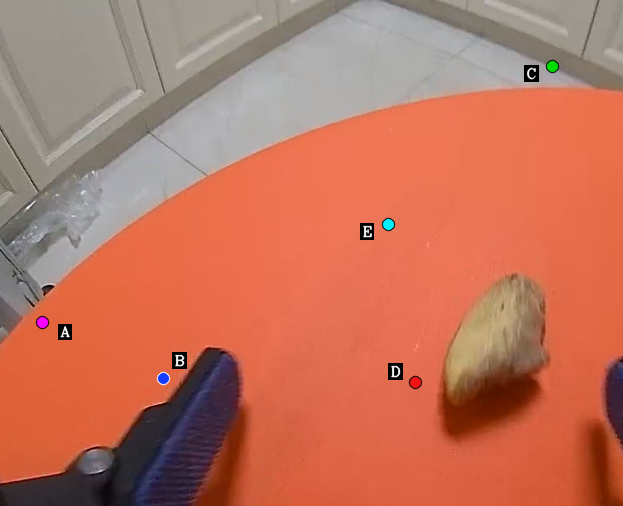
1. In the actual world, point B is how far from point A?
approx. 2.5 inches
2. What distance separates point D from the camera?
approx. 6.1 inches
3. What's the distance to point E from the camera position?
approx. 7.8 inches
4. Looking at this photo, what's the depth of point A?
approx. 7.3 inches
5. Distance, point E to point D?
approx. 2.7 inches
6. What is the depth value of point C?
approx. 49.2 inches
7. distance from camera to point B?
approx. 6.6 inches
